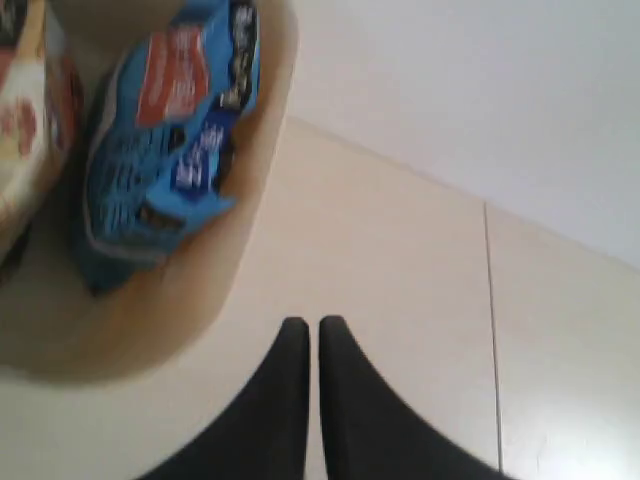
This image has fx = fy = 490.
- the spot at (223, 374) observed depth (mm): 333
- distance camera to the spot at (55, 102) (mm): 223
- the spot at (319, 282) depth value (mm): 399
